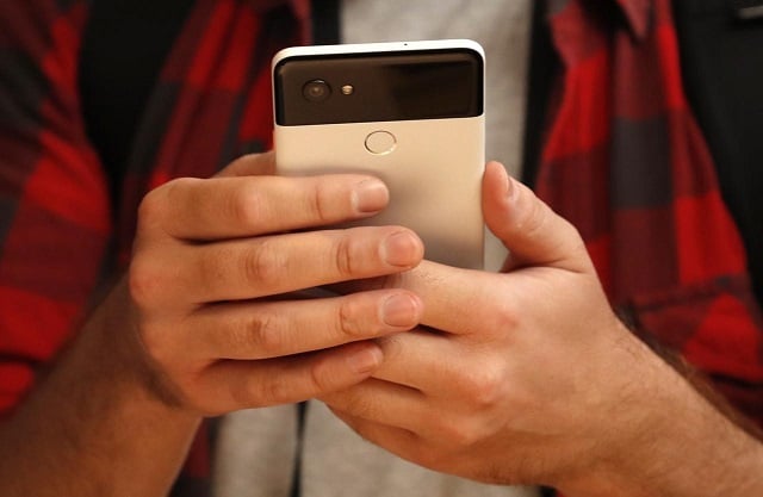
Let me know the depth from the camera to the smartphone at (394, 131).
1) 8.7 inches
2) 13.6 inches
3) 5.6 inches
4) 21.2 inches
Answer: 4
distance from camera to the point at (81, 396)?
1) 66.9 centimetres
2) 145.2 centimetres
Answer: 1
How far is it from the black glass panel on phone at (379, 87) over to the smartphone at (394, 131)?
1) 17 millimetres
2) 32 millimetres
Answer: 1
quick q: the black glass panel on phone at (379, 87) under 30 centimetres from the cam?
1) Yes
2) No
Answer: 2
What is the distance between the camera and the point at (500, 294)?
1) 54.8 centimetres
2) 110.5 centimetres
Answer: 1
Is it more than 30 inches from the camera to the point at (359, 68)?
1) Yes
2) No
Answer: 2
